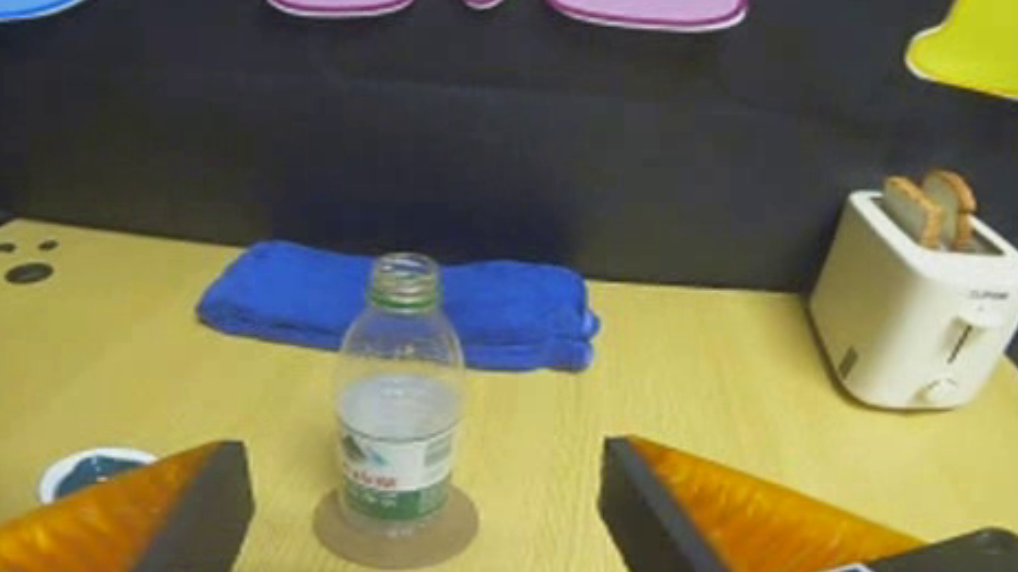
Query: From where this photo was taken, how far away is the round coaster at column 394, row 531?
Result: around 0.372 m
Query: How much distance lies between the white toaster at column 924, row 309 and the bottle at column 399, row 416, point to point?
Result: around 0.423 m
Query: which is deeper the bottle at column 399, row 416 or the white toaster at column 924, row 309
Result: the white toaster
